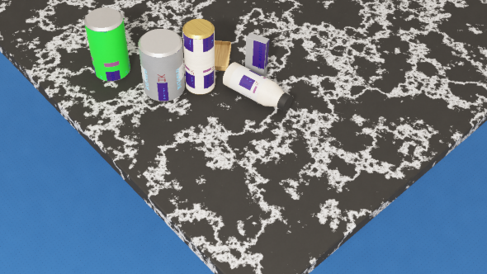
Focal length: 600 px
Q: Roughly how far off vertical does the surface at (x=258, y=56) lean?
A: 0 degrees.
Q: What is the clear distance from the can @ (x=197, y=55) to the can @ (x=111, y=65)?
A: 110 mm.
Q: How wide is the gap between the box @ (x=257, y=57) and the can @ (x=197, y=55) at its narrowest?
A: 62 mm.
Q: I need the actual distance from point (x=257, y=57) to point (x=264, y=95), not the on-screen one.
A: 84 mm.
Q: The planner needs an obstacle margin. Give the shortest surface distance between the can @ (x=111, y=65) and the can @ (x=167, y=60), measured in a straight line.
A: 40 mm.
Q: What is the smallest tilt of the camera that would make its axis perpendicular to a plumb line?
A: 48 degrees.
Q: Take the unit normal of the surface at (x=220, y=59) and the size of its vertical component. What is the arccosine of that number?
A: 0 degrees.
